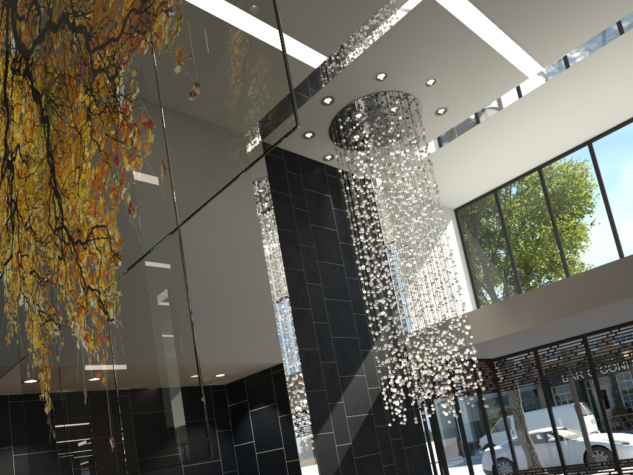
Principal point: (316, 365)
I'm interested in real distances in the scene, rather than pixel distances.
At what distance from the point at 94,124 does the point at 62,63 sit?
40cm

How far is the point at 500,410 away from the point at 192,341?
9652 millimetres

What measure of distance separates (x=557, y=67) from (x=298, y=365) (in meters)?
5.12

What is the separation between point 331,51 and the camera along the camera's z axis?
19.4 feet

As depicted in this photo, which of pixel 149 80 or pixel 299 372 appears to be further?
pixel 299 372

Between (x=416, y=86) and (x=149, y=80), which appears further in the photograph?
(x=416, y=86)

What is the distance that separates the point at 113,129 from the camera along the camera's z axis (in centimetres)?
156

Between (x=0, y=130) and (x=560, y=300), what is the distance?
21.6 feet

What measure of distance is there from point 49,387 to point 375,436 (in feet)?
19.2

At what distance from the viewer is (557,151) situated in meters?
9.16

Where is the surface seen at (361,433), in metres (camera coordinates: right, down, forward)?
(0.62, 0.93, 7.31)

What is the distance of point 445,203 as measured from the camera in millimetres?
10412

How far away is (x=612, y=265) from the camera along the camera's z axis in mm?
6606

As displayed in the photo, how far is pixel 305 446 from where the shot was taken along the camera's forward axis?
6549mm

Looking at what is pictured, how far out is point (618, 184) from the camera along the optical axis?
865cm

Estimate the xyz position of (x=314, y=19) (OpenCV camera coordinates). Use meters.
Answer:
(-0.02, -3.53, 5.45)

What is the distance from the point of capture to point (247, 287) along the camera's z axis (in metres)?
6.53

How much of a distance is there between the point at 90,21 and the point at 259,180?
5.64 metres

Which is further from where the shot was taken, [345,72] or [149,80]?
[345,72]

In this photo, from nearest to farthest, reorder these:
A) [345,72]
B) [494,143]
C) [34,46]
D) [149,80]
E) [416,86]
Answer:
1. [149,80]
2. [34,46]
3. [345,72]
4. [416,86]
5. [494,143]

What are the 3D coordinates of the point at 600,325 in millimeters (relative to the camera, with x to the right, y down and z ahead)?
(4425, -632, 8303)

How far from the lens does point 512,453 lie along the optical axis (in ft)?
32.7

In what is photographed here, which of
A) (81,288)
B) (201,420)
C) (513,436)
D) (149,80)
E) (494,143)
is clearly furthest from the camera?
(513,436)
